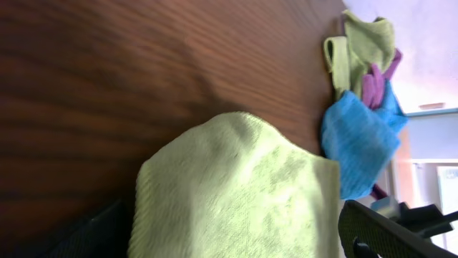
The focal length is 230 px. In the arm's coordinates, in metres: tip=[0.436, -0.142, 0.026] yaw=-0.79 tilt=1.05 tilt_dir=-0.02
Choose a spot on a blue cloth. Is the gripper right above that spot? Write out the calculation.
Blue cloth: pixel (360, 130)
Going straight down, the gripper lands at: (169, 203)
Offset right in the image: about 0.321 m
Offset up in the image: about 0.084 m
Image right, in the arm's axes = (cos(yaw), sin(yaw)) = (cos(-0.79), sin(-0.79)) = (0.704, -0.710)
Image up, in the arm's axes = (-sin(yaw), cos(yaw)) = (0.710, 0.704)
Move = offset right * image right + offset up * image up = 0.321 * (0.704, -0.710) + 0.084 * (0.710, 0.704) = (0.286, -0.169) m
Goal = tip + move = (0.436, -0.142) + (0.286, -0.169) = (0.722, -0.311) m
Distance to move = sqrt(0.286^2 + (-0.169)^2) = 0.332 m
Lined up (within 0.02 m)? 0.332 >= 0.02, so no
